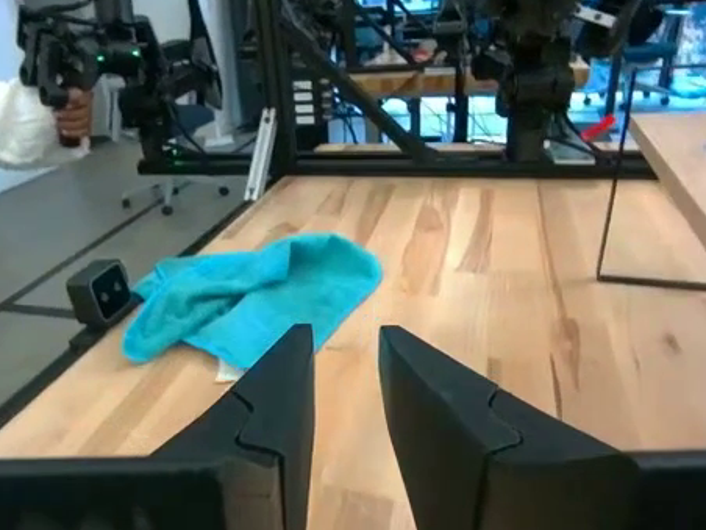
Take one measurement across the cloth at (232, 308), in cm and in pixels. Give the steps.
Real size ≈ 22.7 cm
Edges: (129, 328), (380, 282)
Apparent size = √((380 - 129)² + (328 - 282)²) = 255 px
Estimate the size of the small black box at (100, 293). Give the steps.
Real size ≈ 5.6 cm
Edges: (90, 264), (111, 325)
Apparent size = √((111 - 90)² + (325 - 264)²) = 65 px
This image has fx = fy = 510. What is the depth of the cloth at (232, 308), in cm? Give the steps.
Depth = focal length × real size / apparent size = 510 × 22.7 / 255 = 45.4 cm
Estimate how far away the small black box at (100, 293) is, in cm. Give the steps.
Depth = focal length × real size / apparent size = 510 × 5.6 / 65 = 43.9 cm
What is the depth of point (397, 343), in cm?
9.7
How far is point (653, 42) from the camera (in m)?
4.073
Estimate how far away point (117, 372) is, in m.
0.398
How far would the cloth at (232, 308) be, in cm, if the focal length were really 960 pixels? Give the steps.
Depth = focal length × real size / apparent size = 960 × 22.7 / 255 = 85.5 cm
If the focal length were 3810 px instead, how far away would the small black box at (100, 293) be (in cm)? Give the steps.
Depth = focal length × real size / apparent size = 3810 × 5.6 / 65 = 328.2 cm
